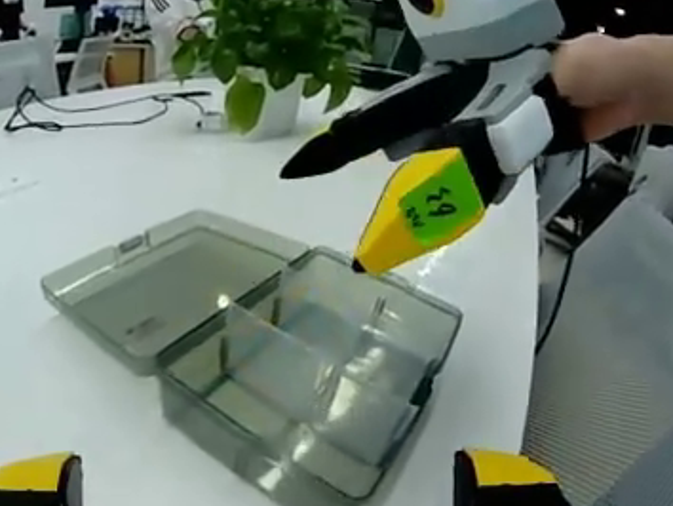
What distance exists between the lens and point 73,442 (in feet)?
0.51

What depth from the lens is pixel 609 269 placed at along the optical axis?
13.18 inches

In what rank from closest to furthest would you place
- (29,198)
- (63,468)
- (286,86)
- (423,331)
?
(63,468)
(423,331)
(29,198)
(286,86)

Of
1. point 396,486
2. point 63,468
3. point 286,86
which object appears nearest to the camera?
point 63,468

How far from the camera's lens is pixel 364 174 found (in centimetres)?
62.2

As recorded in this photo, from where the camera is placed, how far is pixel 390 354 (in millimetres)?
273

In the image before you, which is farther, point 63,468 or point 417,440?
point 417,440

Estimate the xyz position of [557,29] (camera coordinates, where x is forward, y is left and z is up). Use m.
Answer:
(0.155, -0.115, 0.111)

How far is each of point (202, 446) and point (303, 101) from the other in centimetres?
112.6

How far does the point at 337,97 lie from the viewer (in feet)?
2.26

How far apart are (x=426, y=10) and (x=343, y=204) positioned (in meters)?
0.33

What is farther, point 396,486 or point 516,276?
point 516,276

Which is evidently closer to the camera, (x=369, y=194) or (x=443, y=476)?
(x=443, y=476)

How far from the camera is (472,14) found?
151 mm

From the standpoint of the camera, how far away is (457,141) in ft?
0.42

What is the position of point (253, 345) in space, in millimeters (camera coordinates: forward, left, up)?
(211, 44, -50)

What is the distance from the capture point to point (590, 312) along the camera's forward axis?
1.050 ft

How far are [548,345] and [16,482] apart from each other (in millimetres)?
393

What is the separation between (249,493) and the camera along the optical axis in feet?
0.54

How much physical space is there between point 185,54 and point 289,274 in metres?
0.52

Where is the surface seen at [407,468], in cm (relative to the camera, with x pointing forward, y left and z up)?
(19.7, -4.4, -11.7)

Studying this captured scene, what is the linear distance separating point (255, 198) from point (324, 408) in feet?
0.96

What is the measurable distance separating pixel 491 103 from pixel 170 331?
196 mm
